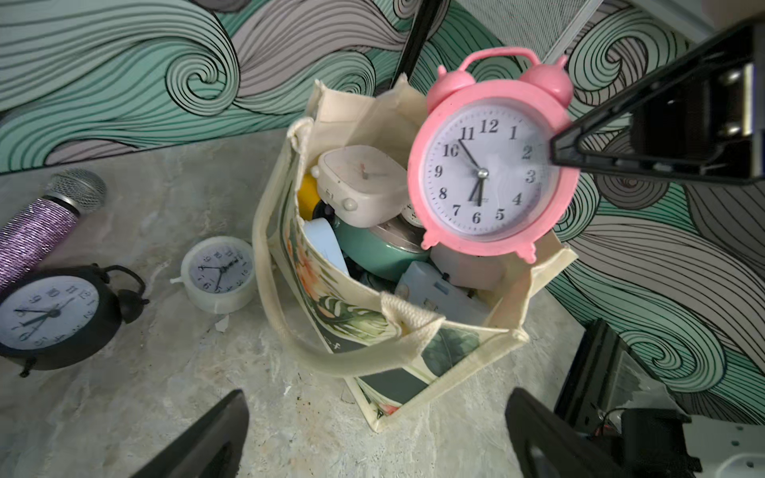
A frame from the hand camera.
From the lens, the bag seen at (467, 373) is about 0.196 m away.
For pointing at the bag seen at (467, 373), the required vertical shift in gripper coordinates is down.
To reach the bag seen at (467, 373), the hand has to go right.
